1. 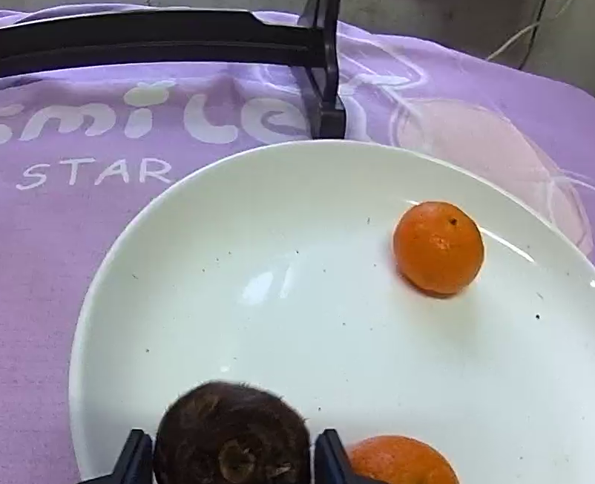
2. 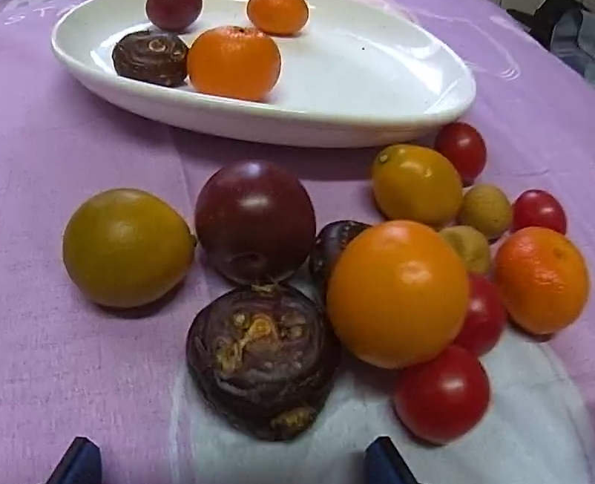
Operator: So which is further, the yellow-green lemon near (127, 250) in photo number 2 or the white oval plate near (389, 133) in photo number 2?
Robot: the white oval plate
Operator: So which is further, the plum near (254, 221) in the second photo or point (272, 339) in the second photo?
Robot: the plum near (254, 221) in the second photo
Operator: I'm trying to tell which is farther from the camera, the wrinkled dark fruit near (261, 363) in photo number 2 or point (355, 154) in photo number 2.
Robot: point (355, 154) in photo number 2
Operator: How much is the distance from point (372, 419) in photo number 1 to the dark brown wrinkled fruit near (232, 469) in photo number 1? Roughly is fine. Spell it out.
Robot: eight centimetres
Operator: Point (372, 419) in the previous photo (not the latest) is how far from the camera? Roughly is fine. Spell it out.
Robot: sixteen centimetres
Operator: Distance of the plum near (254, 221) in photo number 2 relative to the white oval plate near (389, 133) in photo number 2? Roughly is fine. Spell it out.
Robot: nine centimetres
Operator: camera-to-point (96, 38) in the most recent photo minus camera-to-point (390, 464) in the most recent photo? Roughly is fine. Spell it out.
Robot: sixteen centimetres
